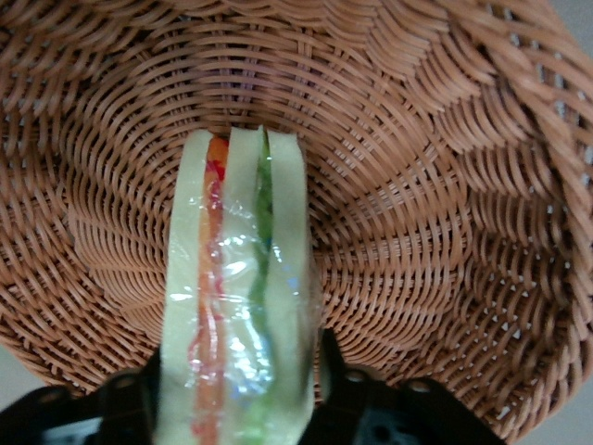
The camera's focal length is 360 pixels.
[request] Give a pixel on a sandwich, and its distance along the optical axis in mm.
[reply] (237, 306), 120 millimeters
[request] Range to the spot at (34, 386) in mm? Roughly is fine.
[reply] 310 millimeters.
